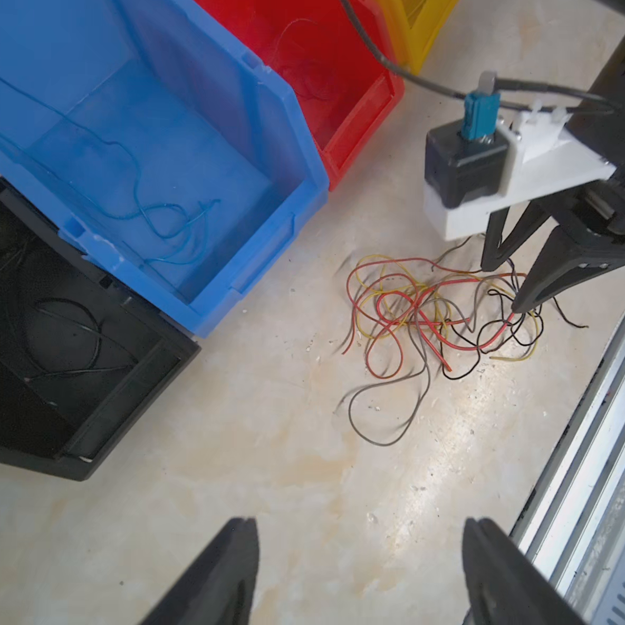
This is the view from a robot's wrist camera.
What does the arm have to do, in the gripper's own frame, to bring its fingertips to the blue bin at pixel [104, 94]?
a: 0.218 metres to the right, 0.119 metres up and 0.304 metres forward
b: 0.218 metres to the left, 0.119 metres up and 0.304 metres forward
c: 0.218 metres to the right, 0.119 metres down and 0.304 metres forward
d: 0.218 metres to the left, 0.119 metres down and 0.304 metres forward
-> b
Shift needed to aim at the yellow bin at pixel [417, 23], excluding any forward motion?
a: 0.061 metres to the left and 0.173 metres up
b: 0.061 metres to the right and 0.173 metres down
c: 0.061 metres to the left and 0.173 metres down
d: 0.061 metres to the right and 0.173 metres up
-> d
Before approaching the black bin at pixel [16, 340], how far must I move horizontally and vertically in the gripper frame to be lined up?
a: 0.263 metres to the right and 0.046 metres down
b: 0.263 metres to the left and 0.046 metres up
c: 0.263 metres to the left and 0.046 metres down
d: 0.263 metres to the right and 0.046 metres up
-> c
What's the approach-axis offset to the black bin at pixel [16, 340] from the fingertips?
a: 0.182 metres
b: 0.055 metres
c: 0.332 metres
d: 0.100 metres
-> a
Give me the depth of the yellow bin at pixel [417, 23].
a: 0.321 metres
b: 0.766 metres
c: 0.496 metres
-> a
